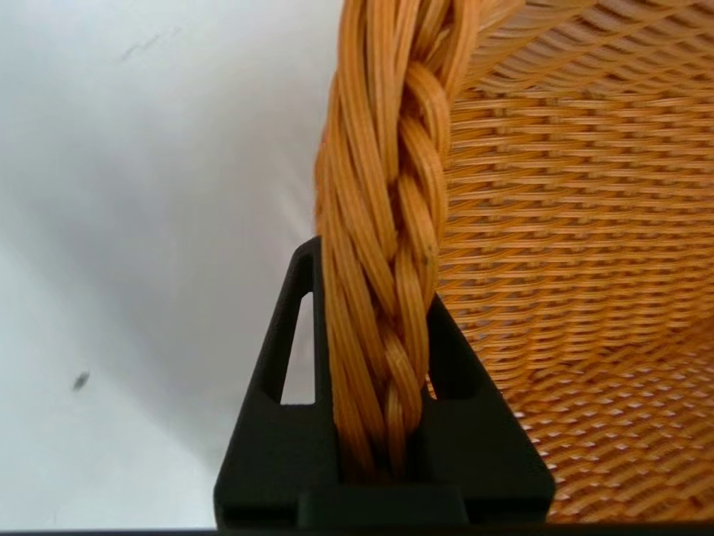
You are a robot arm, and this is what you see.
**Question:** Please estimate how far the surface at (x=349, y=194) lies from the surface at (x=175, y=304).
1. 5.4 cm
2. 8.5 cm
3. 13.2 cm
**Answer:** 3

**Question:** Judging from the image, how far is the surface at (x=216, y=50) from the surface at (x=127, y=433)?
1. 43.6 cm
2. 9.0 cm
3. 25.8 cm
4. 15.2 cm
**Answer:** 4

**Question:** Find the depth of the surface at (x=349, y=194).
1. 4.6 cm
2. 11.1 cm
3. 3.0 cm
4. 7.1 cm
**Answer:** 4

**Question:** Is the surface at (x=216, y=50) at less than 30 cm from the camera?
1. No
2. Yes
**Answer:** 2

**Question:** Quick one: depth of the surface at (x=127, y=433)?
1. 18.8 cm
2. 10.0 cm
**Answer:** 1

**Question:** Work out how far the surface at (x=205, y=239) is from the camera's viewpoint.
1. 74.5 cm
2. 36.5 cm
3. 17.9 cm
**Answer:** 3

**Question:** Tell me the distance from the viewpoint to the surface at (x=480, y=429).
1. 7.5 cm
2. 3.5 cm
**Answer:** 1

